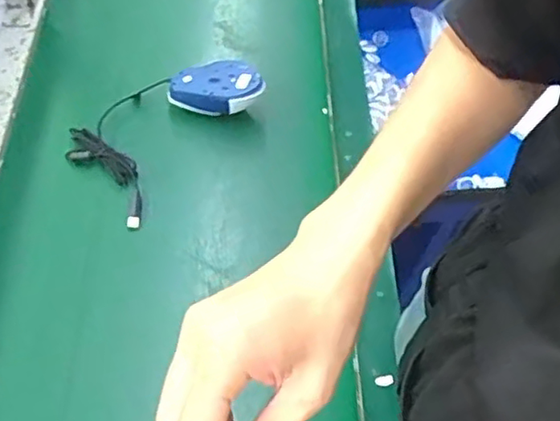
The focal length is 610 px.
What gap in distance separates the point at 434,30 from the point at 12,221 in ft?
2.466

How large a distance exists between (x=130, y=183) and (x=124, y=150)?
43mm

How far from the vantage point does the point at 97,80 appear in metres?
1.059

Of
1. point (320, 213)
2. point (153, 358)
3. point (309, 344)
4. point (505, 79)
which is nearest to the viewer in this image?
point (309, 344)

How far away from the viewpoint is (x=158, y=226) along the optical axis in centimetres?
66.9

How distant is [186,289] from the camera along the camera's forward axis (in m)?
0.635

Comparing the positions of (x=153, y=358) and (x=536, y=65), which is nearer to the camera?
(x=536, y=65)

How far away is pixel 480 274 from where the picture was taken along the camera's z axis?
1.389 ft

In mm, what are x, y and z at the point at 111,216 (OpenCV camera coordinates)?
(-187, 7, 666)

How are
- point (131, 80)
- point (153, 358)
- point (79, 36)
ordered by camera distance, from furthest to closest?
1. point (131, 80)
2. point (79, 36)
3. point (153, 358)

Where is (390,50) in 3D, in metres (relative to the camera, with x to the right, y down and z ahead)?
(0.199, -0.289, 1.126)

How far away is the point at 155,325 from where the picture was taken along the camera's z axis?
614 mm

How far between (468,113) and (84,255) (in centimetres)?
42.7

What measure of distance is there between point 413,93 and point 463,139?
0.045m

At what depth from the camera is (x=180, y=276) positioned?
2.099ft

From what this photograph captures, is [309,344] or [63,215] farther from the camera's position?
[63,215]

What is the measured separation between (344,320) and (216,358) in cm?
6.3

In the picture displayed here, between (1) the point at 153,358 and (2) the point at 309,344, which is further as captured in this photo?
(1) the point at 153,358

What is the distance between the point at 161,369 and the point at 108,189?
0.701 feet

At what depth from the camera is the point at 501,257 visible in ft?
1.308

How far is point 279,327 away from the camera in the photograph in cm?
27.9

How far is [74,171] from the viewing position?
27.39 inches

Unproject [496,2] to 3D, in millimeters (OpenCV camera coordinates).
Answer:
(119, -115, 349)
